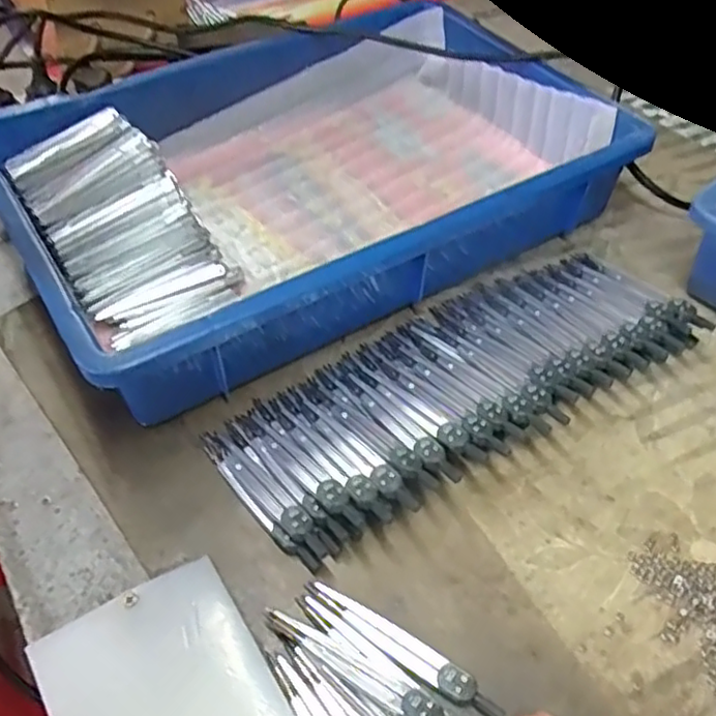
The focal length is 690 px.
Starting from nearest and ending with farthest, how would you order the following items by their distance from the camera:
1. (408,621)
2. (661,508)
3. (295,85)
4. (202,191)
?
(408,621) → (661,508) → (202,191) → (295,85)

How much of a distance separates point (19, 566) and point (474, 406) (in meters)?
0.261

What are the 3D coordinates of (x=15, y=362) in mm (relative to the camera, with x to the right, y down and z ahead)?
(-218, 3, 444)

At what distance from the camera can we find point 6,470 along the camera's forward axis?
1.312 feet

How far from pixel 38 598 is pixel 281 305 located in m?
0.200

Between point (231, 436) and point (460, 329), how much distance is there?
0.543 ft

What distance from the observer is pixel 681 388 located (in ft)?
1.449

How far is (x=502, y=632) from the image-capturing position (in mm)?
338

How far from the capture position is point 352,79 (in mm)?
630

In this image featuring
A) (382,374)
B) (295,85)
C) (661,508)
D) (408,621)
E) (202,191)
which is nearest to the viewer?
(408,621)

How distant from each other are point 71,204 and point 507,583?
363 millimetres

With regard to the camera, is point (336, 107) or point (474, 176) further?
point (336, 107)

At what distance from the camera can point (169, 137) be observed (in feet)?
1.818

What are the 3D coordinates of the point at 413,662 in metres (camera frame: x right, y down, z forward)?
(0.027, 0.146, 0.322)

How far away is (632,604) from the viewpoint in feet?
1.139

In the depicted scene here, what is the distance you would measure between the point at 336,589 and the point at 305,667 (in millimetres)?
43

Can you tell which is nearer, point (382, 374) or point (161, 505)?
point (161, 505)

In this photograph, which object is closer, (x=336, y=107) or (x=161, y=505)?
(x=161, y=505)

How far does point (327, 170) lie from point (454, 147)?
111mm

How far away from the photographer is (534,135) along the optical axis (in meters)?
0.576

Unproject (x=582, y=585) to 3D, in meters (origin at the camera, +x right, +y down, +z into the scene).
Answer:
(0.119, 0.120, 0.355)

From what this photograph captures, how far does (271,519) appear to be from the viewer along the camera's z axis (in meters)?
0.370

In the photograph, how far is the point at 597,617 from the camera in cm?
34.4
